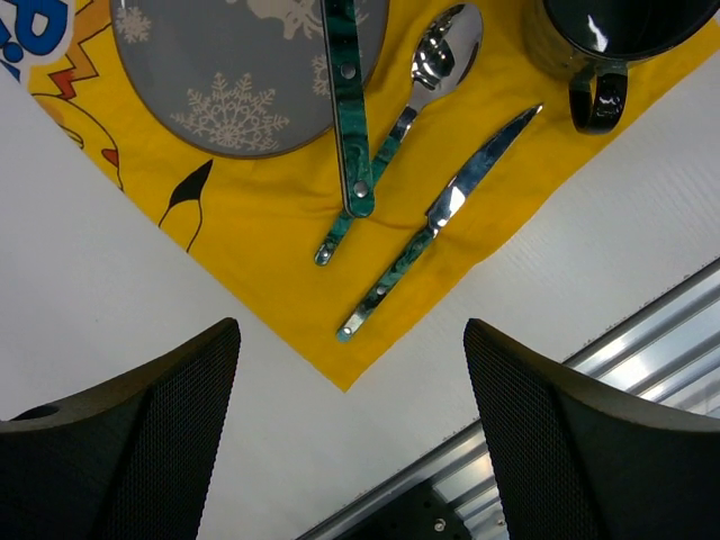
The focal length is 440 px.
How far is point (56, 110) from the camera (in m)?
0.376
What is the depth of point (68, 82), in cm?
37.1
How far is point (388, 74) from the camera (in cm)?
31.5
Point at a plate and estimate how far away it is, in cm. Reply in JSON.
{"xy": [228, 72], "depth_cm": 33.7}
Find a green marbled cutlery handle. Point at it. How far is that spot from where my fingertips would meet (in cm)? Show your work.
Where the fingertips would meet: at (351, 326), depth ≈ 14.9 cm
Green marbled cutlery handle: at (356, 179), depth ≈ 17.8 cm
Forward = object depth - fingertip depth = 17.8 - 14.9 = 2.9 cm
Right of the fingertips ≈ 0.1 cm
Down from the fingertips ≈ -5.6 cm
Straight-line distance = √(forward² + right² + down²) = √(2.9² + 0.1² + (-5.6)²) = 6.3 cm
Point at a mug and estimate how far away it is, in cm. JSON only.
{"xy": [619, 38], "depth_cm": 28.6}
